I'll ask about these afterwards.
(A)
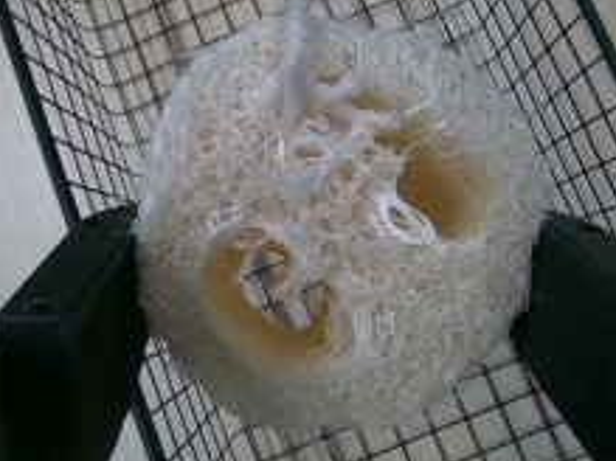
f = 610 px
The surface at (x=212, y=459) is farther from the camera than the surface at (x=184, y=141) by sixteen centimetres.
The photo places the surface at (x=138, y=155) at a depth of twenty-four centimetres.
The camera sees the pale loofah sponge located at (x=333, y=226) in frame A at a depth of seven centimetres.
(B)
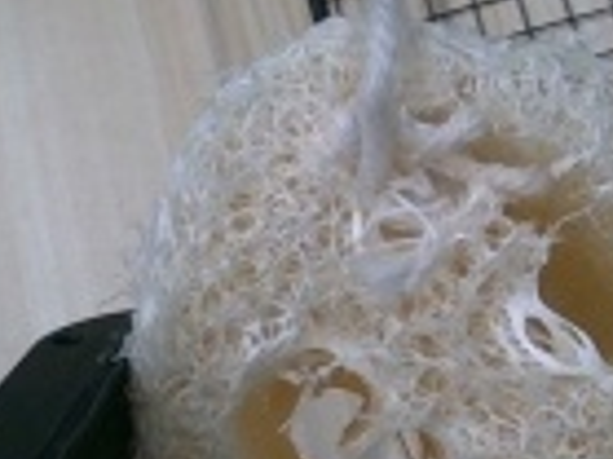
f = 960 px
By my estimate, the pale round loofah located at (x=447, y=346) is seven centimetres from the camera.
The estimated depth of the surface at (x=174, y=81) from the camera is twenty-nine centimetres.
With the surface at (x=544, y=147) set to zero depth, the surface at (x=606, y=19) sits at twenty centimetres.
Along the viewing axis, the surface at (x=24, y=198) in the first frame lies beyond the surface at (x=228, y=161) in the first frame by seventeen centimetres.
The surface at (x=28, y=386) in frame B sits eight centimetres from the camera.
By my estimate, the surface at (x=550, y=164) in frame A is twenty-three centimetres from the camera.
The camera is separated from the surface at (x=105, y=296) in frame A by seven centimetres.
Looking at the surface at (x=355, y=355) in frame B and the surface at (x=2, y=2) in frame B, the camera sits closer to the surface at (x=355, y=355) in frame B.
